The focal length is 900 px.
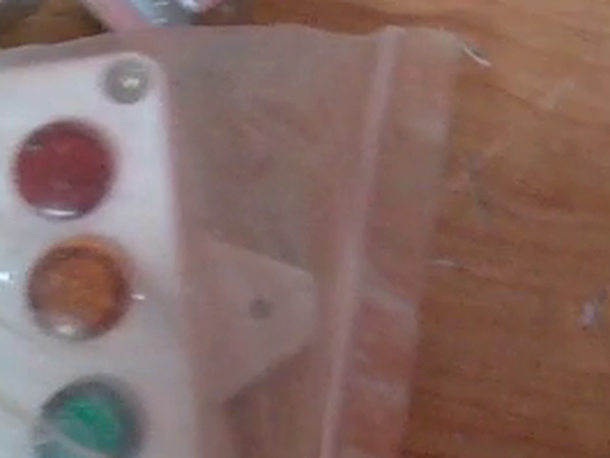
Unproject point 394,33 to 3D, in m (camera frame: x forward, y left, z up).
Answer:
(0.154, -0.015, 0.033)

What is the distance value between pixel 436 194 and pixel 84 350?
7.1 centimetres

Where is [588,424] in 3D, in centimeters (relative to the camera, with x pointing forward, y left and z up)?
(13.9, -4.4, -3.1)

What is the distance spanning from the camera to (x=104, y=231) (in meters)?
0.098

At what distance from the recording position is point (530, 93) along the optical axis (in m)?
0.154

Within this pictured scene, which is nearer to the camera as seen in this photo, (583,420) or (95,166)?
(95,166)

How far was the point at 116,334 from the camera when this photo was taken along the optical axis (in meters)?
0.096

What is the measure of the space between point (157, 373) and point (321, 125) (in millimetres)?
62

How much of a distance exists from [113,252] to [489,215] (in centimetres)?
7.1

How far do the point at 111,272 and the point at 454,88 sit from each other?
78 millimetres

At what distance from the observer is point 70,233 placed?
0.097m

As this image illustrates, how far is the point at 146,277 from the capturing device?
0.320ft

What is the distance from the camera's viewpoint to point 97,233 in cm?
9.8

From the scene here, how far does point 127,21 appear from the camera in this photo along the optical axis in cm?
14.4

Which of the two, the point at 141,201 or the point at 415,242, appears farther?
the point at 415,242

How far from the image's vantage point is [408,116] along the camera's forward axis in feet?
0.494

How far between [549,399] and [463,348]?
1.5 centimetres

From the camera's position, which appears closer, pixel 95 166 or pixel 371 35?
pixel 95 166

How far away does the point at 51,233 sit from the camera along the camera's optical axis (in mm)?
97

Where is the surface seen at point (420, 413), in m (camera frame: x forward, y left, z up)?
(0.138, -0.018, -0.028)

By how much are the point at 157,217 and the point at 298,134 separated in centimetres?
4.8
